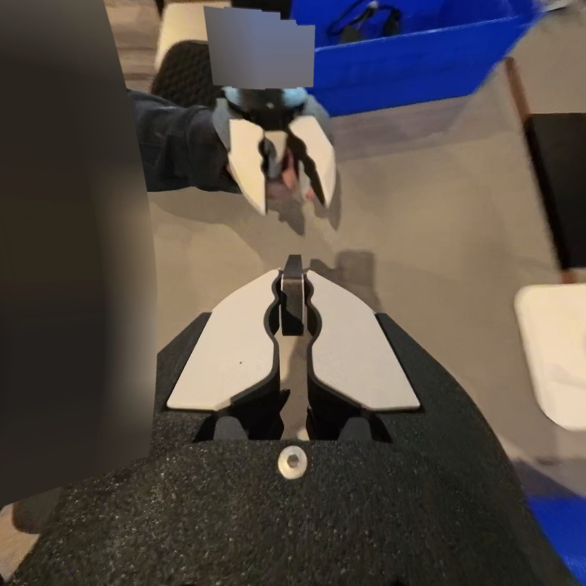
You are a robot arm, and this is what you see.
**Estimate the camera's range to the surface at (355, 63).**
About 12.0 in

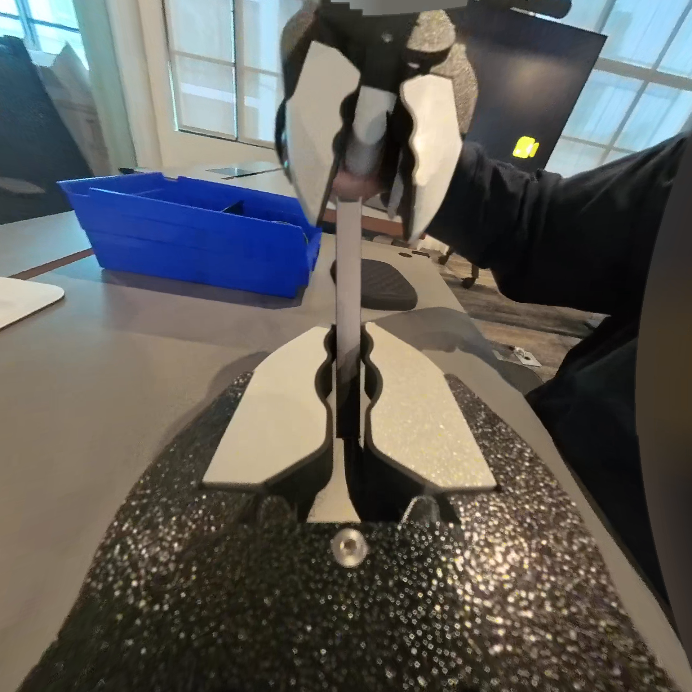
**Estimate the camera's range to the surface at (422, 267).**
About 25.8 in

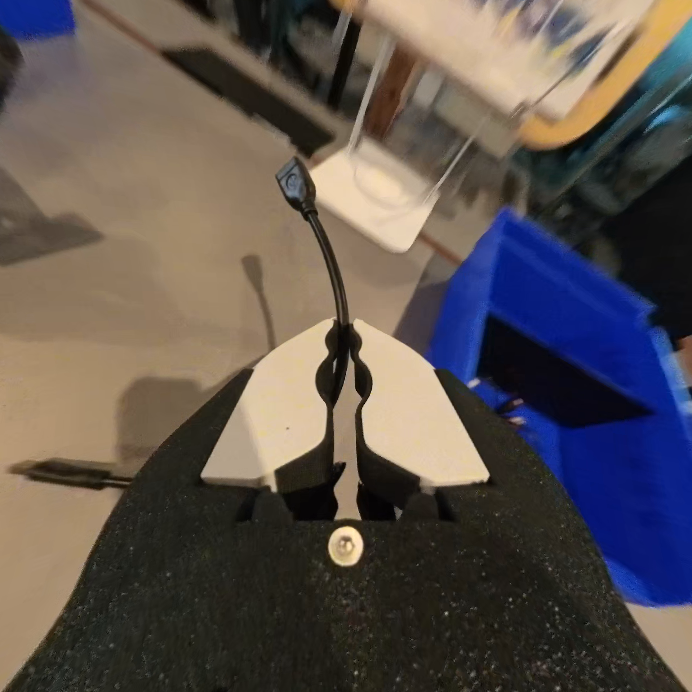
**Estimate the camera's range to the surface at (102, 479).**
About 6.6 in

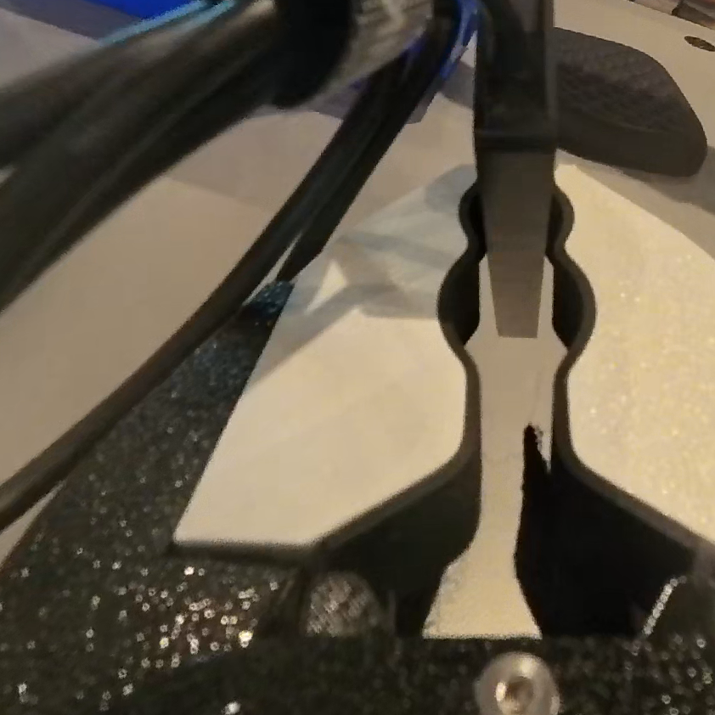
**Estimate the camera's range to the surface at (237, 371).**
About 3.5 in

